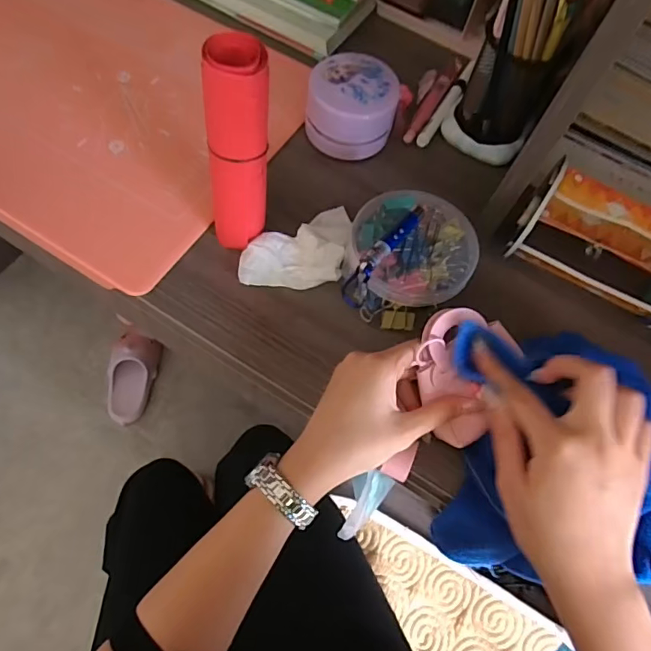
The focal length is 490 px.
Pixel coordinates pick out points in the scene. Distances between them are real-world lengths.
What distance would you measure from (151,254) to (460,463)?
306 mm

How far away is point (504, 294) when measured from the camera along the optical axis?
445 mm

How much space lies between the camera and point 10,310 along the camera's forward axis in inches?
45.78

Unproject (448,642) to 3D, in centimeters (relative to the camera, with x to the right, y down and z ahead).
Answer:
(14.3, 37.2, 56.0)

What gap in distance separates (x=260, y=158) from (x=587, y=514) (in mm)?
309

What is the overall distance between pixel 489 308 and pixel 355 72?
246mm

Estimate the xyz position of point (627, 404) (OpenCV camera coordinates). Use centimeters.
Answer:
(17.6, 4.7, 29.7)

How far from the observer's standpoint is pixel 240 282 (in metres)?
0.411

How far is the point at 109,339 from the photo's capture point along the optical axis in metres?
1.132

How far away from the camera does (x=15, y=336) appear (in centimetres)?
114.9

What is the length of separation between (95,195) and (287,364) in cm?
24.2

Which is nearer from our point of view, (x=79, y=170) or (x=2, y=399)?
(x=79, y=170)

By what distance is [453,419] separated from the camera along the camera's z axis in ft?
1.136

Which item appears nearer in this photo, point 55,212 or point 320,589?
point 55,212

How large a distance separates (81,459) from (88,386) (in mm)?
171

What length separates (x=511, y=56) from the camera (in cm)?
43.0

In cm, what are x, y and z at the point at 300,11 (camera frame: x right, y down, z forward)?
(-2.9, -34.0, 55.3)

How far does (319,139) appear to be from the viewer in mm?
480

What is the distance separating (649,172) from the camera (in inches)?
18.39

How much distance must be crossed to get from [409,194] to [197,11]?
358 mm

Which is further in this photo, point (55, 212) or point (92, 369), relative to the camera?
point (92, 369)

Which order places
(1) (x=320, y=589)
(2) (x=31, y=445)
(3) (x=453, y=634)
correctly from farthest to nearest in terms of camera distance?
(2) (x=31, y=445) > (3) (x=453, y=634) > (1) (x=320, y=589)

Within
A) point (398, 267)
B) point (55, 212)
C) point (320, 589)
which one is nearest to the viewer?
point (398, 267)
